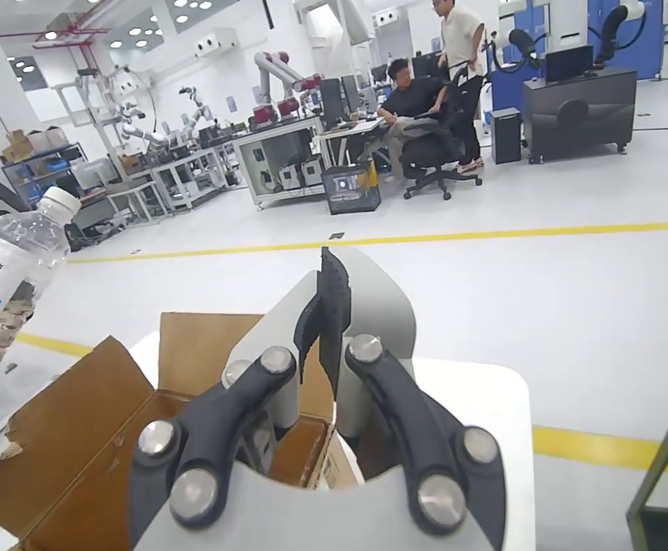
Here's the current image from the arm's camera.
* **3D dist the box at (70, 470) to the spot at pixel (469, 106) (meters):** 3.4
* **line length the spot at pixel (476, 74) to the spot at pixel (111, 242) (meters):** 4.9
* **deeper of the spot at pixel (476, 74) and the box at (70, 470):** spot at pixel (476, 74)
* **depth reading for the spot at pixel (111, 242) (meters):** 4.4
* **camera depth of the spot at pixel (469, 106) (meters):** 2.9
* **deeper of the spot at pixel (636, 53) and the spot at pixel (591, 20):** spot at pixel (636, 53)
